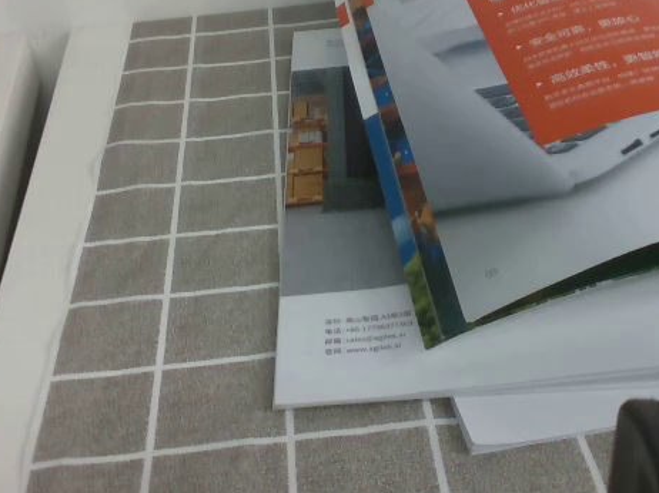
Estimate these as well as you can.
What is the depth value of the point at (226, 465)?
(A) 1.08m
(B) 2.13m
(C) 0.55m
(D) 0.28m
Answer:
(D)
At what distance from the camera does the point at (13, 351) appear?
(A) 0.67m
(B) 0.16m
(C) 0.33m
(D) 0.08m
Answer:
(C)
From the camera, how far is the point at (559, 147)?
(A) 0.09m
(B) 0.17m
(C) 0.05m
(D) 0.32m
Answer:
(D)
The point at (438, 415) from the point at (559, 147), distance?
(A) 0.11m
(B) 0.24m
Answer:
(A)
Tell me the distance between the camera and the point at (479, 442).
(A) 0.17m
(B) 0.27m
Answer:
(B)
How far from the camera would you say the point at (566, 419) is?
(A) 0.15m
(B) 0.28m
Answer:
(B)
